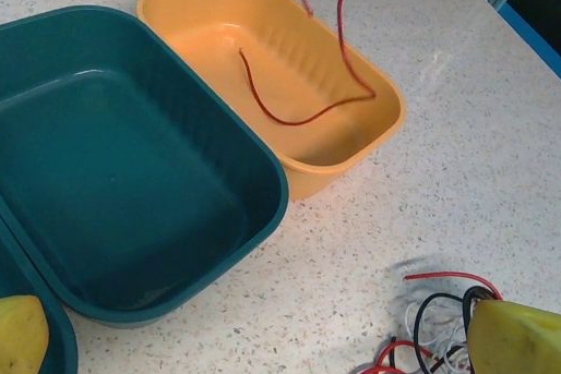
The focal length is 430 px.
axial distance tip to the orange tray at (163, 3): 35.6 cm.
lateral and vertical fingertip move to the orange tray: 9.0 cm to the left, 2.8 cm up.
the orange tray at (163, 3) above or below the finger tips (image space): Above.
